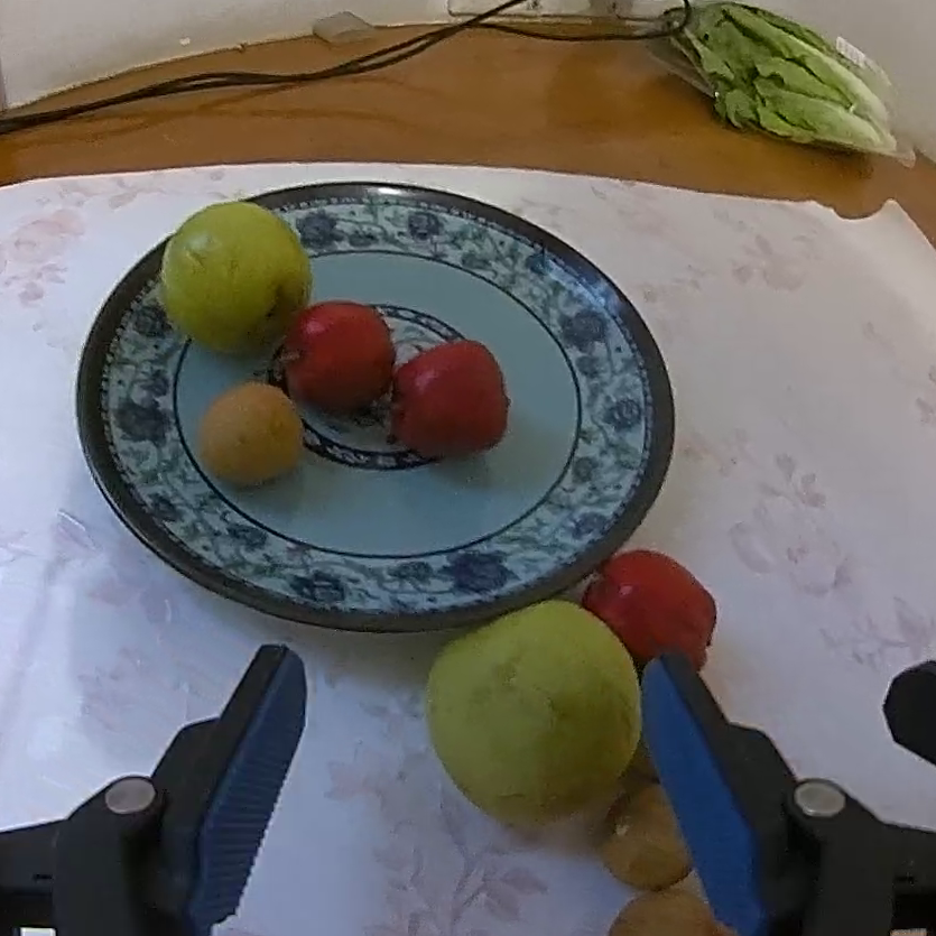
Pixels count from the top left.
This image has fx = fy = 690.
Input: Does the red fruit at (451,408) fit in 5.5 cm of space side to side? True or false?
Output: True
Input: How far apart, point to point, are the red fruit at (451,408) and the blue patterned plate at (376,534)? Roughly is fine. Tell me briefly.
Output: Around 4 cm, point to point.
